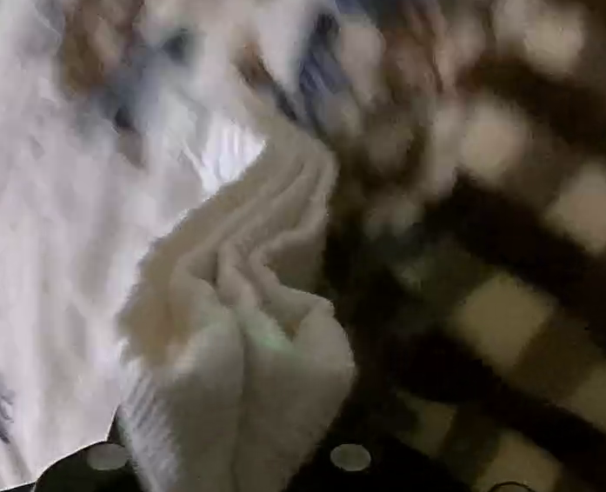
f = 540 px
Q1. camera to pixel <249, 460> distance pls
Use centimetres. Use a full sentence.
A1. From the viewpoint of this photo, pixel <249, 460> is 8.1 centimetres away.

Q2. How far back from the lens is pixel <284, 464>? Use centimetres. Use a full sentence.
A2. The camera's distance to pixel <284, 464> comes out to 8.2 centimetres.

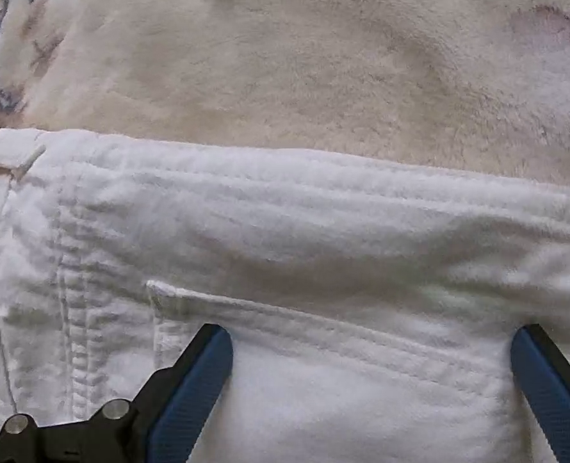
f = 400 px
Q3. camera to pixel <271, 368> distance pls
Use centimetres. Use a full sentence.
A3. From the viewpoint of this photo, pixel <271, 368> is 11.0 centimetres away.

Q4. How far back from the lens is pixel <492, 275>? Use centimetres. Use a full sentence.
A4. The camera's distance to pixel <492, 275> comes out to 9.4 centimetres.

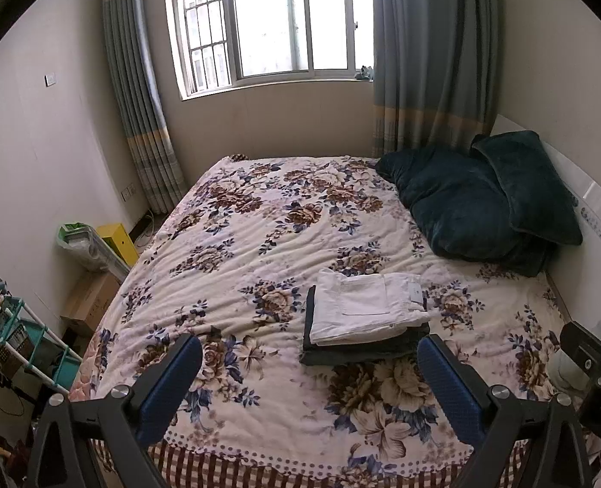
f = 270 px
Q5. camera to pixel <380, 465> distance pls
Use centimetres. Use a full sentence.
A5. From the viewpoint of this photo, pixel <380, 465> is 44.0 centimetres away.

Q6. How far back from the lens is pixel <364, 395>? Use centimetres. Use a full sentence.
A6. The camera's distance to pixel <364, 395> comes out to 58.9 centimetres.

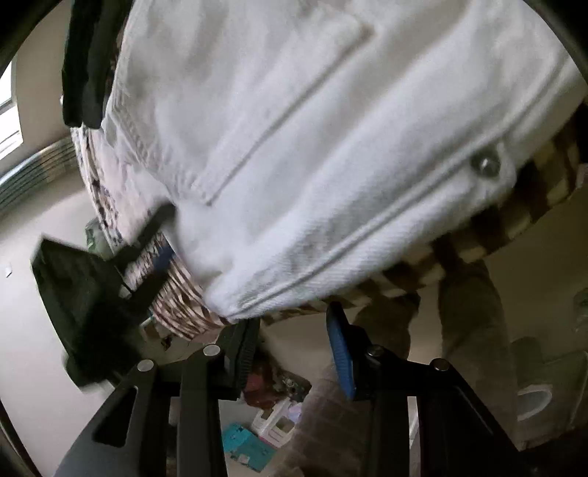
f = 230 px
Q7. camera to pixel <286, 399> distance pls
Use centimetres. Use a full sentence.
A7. From the viewpoint of this photo, pixel <286, 399> is 149.7 centimetres away.

